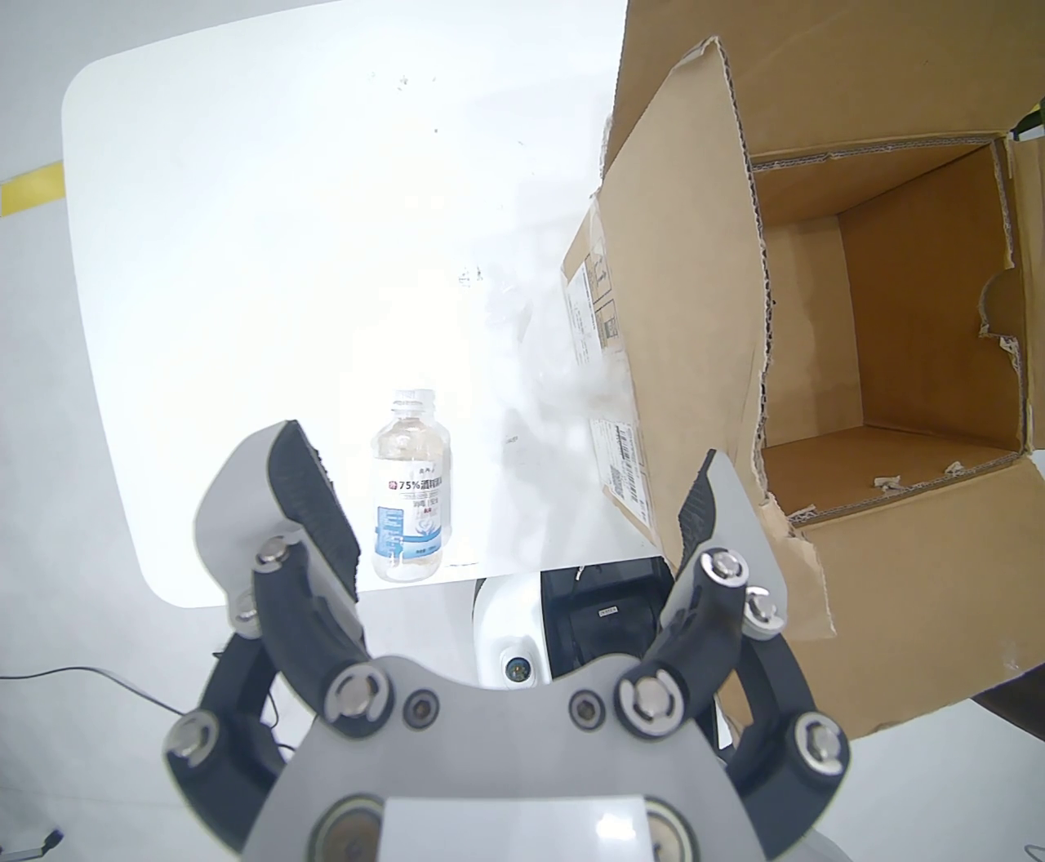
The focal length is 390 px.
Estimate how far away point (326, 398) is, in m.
0.392
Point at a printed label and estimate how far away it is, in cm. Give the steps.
Pixel: (408, 489)
Edge pixels: (407, 558), (408, 461)
Apparent size = sqrt((408 - 407)^2 + (558 - 461)^2) = 97 px
True size ≈ 8.9 cm
Depth = focal length * true size / apparent size = 390 * 8.9 / 97 = 35.8 cm
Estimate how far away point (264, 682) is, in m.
0.078
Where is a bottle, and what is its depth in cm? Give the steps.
Pixel: (408, 447)
Edge pixels: (408, 390), (408, 581)
Apparent size = 581 - 390 = 191 px
True size ≈ 17.6 cm
Depth = focal length * true size / apparent size = 390 * 17.6 / 191 = 35.9 cm
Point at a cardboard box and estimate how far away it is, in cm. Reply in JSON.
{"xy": [869, 246], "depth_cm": 34.1}
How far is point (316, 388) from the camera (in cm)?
39.0
